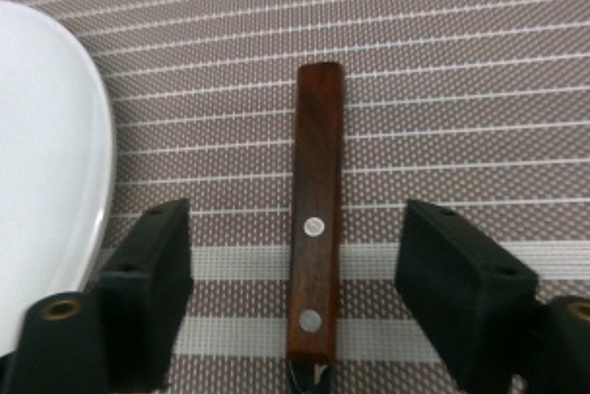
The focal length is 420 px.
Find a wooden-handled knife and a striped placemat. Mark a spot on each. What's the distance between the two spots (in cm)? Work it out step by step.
Wooden-handled knife: at (319, 117), depth: about 13.7 cm
Striped placemat: at (507, 70), depth: about 13.7 cm
Difference in the image plane: about 6.4 cm
Depth difference = 13.7 - 13.7 = 0.0 cm
Total distance = sqrt(difference in the image plane^2 + depth difference^2) = sqrt(6.4^2 + 0.0^2) = 6.4 cm
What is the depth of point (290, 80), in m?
0.153
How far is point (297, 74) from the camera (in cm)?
14.5
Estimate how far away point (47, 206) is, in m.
0.149
